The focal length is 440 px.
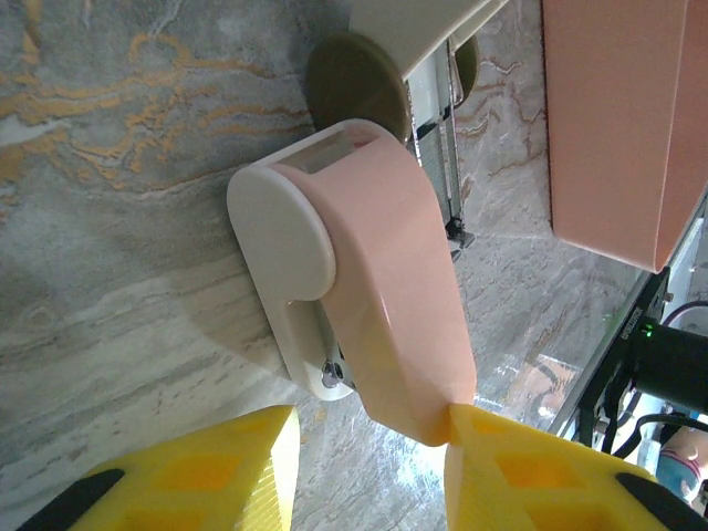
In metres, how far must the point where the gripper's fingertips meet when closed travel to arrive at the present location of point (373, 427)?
0.048

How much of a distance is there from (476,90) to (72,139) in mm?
114

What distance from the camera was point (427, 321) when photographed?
0.078 meters

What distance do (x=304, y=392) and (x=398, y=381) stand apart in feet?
0.135

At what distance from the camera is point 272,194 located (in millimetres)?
70

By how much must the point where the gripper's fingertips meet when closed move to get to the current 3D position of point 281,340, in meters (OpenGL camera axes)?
(-0.019, 0.018, -0.005)

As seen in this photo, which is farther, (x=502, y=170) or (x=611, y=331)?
(x=611, y=331)

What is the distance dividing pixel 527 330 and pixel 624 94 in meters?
0.113

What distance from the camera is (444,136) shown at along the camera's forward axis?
3.79 inches

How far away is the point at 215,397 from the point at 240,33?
7.3 centimetres

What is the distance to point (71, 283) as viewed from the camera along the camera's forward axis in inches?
2.70

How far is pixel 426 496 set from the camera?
0.580 ft

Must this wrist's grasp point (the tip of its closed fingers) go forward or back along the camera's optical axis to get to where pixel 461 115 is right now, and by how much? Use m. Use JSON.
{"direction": "forward", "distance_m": 0.041}

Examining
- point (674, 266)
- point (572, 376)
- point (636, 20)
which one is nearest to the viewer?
point (636, 20)

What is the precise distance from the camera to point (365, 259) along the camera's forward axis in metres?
0.068

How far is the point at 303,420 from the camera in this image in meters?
0.114

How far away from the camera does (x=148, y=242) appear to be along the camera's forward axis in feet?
0.248

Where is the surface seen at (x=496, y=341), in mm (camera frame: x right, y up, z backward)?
(60, -33, -190)

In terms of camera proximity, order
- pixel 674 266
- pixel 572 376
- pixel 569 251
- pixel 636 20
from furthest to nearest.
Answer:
pixel 674 266 → pixel 572 376 → pixel 569 251 → pixel 636 20

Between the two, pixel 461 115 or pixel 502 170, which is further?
pixel 502 170

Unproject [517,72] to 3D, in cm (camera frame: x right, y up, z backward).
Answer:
(5.6, 6.8, -15.2)

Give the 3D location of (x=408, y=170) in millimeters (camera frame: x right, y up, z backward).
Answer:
(9, 17, -75)

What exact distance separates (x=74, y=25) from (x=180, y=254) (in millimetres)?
38

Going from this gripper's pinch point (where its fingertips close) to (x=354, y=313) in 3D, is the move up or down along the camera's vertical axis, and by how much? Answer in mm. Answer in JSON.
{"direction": "up", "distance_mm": 27}

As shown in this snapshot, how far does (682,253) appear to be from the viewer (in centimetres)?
50.7

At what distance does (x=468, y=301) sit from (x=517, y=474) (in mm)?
99

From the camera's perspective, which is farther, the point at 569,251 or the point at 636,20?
the point at 569,251
